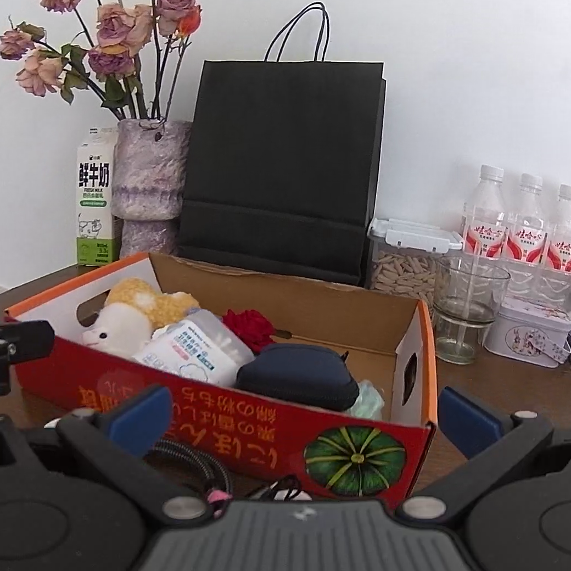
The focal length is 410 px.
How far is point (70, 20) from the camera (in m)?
0.61
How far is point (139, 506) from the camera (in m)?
0.06
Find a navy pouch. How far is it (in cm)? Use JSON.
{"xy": [306, 374], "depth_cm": 23.2}
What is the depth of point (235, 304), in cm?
46.4
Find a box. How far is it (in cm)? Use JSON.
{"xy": [267, 438], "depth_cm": 22.9}
